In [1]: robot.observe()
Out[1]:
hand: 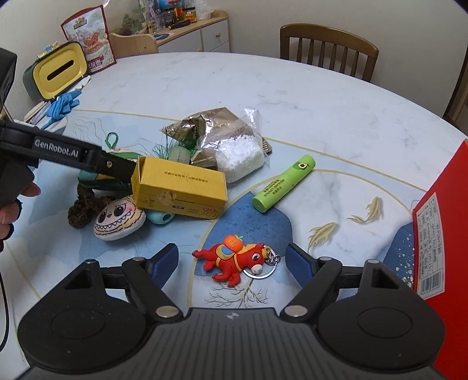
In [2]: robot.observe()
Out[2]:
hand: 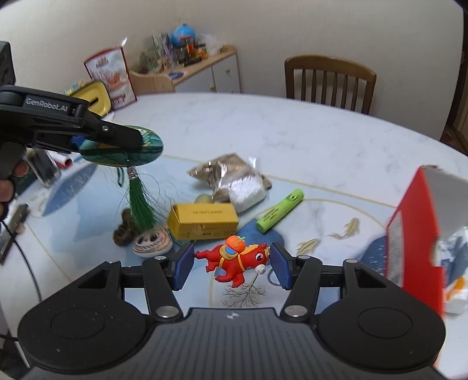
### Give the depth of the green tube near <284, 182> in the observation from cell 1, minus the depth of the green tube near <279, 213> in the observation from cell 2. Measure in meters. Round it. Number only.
-0.07

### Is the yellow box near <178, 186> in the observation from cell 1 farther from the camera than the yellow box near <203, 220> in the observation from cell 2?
No.

